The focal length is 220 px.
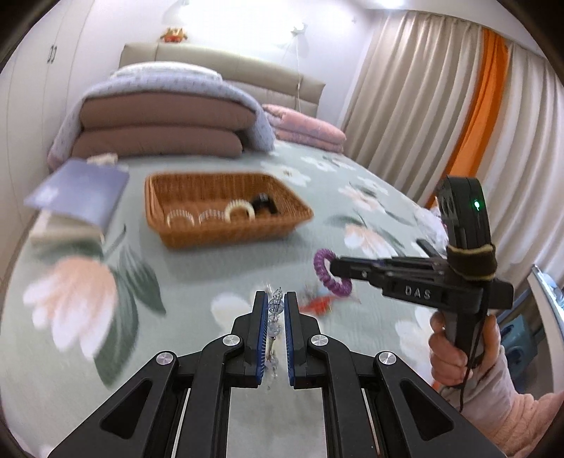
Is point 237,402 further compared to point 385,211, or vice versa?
point 385,211

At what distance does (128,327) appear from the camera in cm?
19.2

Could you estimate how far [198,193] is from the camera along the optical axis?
16.58 inches

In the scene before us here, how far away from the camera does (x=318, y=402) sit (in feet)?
0.63

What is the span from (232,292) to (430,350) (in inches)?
14.20

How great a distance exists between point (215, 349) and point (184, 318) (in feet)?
0.62

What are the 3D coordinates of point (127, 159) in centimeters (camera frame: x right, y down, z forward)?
(-47.0, -25.4, 52.7)

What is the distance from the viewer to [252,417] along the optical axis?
0.16m

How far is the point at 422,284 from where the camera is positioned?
0.13 m

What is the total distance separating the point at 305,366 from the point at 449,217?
6.69 inches

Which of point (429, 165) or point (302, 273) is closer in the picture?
point (302, 273)

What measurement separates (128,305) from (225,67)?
182.4 cm

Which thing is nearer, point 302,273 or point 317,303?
point 317,303

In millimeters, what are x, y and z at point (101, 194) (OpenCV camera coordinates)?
(-350, -93, 320)

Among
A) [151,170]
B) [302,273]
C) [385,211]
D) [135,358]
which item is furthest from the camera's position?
[385,211]

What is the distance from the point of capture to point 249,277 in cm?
31.8

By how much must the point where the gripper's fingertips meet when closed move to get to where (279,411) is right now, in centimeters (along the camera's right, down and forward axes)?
(0.2, 14.2, 4.4)

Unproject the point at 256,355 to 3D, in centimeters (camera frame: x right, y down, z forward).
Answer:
(-0.8, 4.3, 7.4)

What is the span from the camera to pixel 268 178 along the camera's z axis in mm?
492

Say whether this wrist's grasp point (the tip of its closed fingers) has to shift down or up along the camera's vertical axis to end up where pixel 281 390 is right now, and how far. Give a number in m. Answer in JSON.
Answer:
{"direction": "down", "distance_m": 0.127}

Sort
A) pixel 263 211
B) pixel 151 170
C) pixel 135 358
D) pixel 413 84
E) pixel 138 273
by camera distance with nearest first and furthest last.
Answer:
pixel 135 358 < pixel 138 273 < pixel 263 211 < pixel 151 170 < pixel 413 84

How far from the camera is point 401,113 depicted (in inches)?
61.06

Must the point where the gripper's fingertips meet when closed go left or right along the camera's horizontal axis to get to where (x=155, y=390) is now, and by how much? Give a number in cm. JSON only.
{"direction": "left", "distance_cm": 3.8}

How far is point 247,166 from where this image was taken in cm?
71.6

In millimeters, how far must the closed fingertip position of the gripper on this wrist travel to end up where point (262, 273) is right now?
203

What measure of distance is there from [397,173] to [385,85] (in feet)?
3.24

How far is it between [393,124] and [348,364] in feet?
7.31
